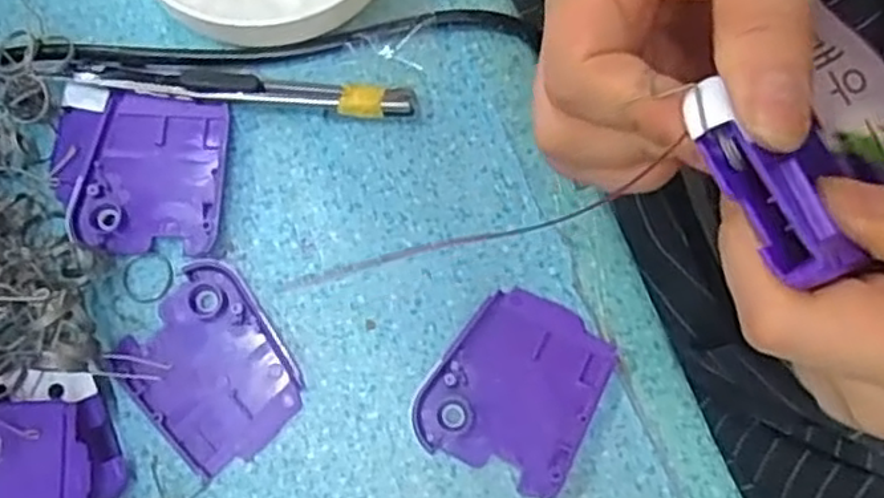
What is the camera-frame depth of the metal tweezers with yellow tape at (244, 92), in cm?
30.3
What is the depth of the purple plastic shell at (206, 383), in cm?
27.9
